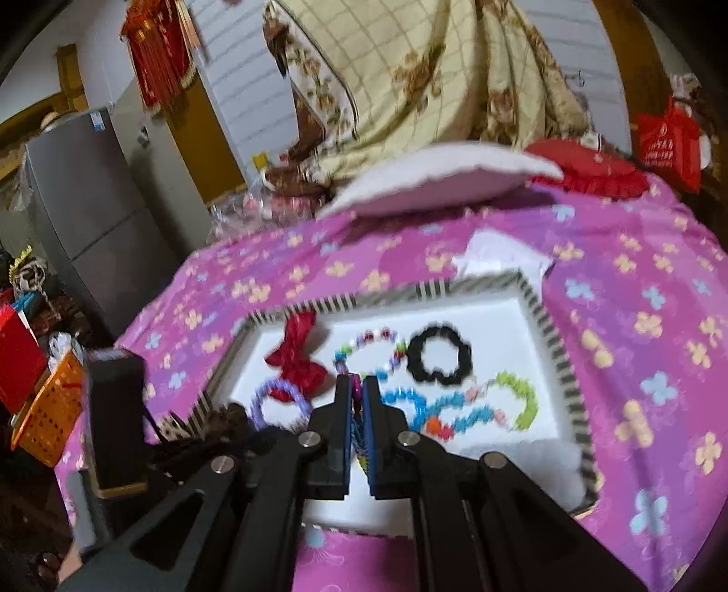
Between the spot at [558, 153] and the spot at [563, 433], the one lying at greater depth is the spot at [558, 153].
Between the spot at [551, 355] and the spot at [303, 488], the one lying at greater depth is the spot at [551, 355].
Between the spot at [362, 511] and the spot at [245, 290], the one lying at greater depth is the spot at [245, 290].
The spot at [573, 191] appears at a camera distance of thirty-nine centimetres.
